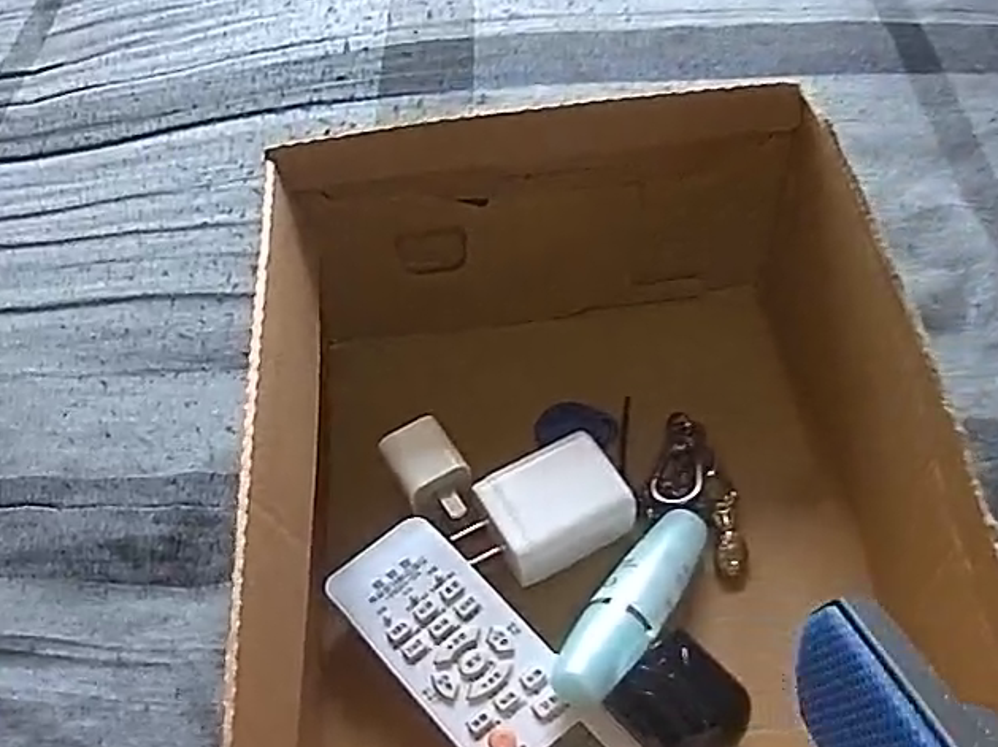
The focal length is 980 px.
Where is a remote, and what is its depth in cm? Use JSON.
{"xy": [491, 682], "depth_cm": 31.8}
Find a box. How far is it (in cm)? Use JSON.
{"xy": [253, 500], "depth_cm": 27.9}
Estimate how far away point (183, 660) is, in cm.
35.8
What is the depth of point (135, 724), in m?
0.341
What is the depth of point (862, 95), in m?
0.504
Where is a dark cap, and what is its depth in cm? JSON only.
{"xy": [681, 706], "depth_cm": 28.7}
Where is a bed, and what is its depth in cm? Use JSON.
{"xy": [86, 119], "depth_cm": 60.0}
